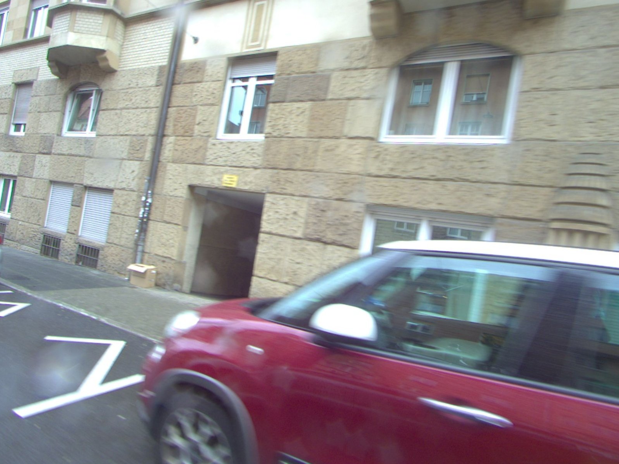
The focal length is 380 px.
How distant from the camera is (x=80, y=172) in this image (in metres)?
10.6

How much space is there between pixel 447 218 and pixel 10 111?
1511 cm

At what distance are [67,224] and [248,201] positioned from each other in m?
5.49

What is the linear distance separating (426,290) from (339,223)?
508 cm

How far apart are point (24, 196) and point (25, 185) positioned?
32 cm

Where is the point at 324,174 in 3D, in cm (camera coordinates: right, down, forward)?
(27, -101, 702)

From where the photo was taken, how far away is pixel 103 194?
33.6ft

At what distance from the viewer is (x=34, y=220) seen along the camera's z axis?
1156cm

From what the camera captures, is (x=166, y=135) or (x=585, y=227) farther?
(x=166, y=135)

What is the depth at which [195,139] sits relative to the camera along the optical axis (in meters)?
8.67

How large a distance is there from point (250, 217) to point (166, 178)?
337 centimetres

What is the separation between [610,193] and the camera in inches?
203

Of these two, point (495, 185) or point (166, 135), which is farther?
point (166, 135)

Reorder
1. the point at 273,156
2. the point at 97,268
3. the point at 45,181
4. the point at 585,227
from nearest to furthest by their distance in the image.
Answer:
the point at 585,227 < the point at 273,156 < the point at 97,268 < the point at 45,181

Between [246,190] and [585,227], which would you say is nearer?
[585,227]

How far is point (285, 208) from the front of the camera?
289 inches

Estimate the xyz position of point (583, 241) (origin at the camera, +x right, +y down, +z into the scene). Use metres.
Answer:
(3.47, 0.12, 5.07)

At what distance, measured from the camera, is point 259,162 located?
25.3 feet

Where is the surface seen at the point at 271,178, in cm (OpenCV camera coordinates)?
(-77, -102, 754)

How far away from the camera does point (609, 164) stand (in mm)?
5178

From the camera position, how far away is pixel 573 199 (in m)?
5.16

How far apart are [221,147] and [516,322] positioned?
7018mm

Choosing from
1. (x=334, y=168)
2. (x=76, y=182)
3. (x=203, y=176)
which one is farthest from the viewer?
(x=76, y=182)
